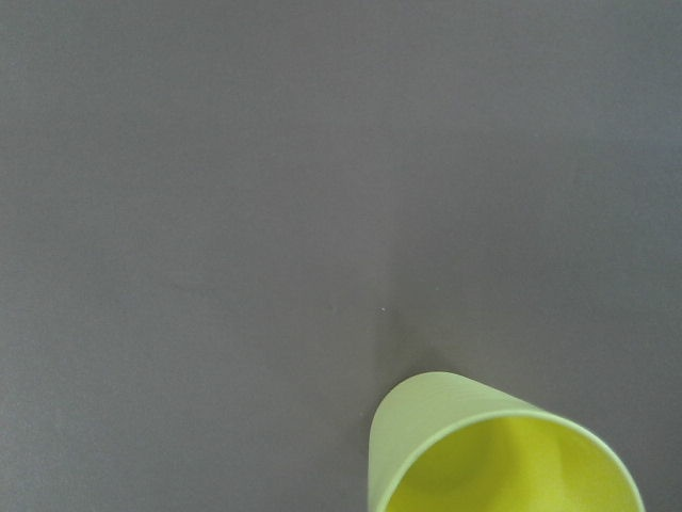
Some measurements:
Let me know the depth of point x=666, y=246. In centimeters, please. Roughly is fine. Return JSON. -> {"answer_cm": 22}
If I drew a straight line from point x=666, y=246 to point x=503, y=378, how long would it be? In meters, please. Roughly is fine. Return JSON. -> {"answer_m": 0.09}
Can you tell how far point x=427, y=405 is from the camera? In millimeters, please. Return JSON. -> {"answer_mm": 177}
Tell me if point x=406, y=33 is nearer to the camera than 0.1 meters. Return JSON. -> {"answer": false}
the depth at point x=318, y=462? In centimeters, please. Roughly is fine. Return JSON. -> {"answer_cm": 21}
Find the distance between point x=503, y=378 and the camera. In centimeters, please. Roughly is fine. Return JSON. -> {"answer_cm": 22}
